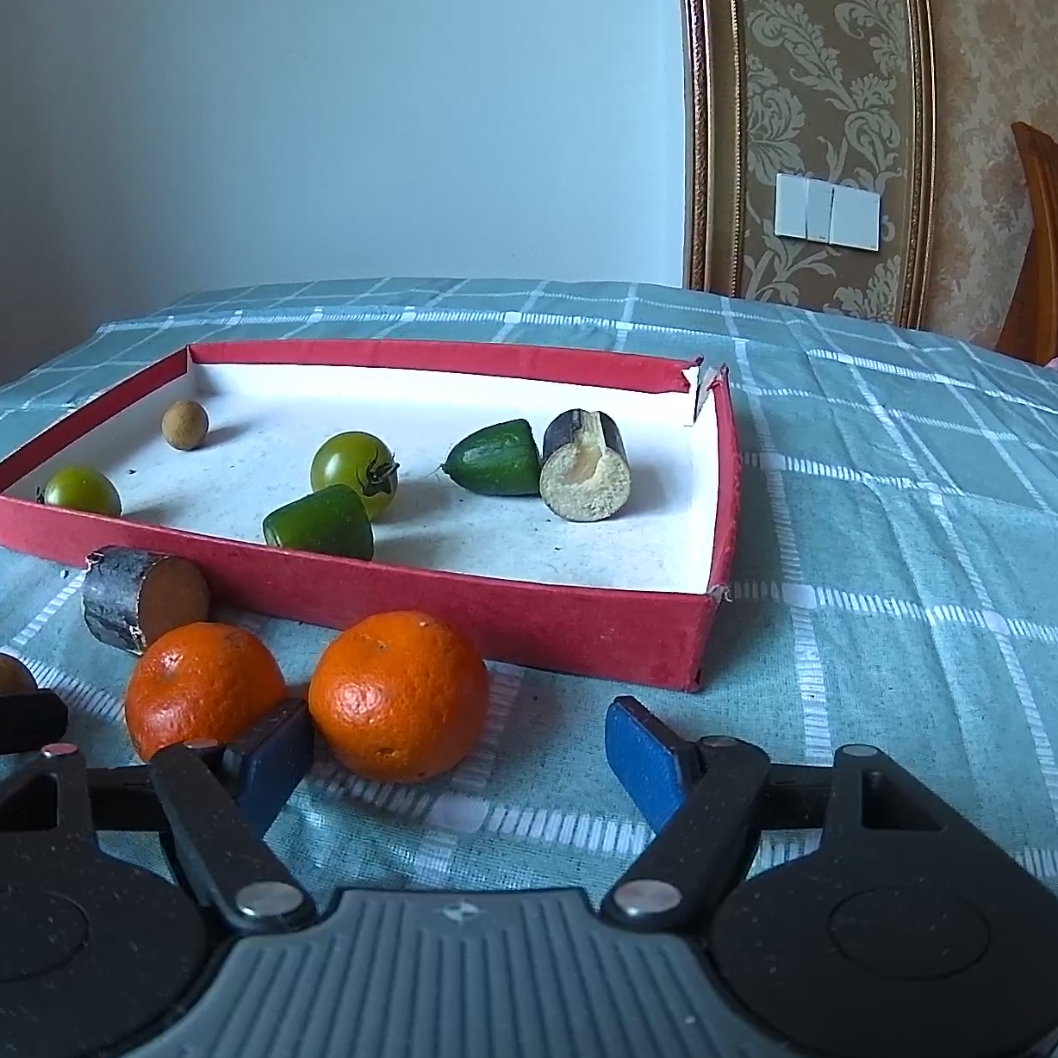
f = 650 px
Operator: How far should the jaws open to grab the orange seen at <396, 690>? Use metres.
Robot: About 0.040 metres.
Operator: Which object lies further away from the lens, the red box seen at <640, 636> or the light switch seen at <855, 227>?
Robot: The light switch.
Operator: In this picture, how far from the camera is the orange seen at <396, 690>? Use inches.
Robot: About 5.5 inches.
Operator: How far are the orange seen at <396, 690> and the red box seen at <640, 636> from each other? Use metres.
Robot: About 0.067 metres.
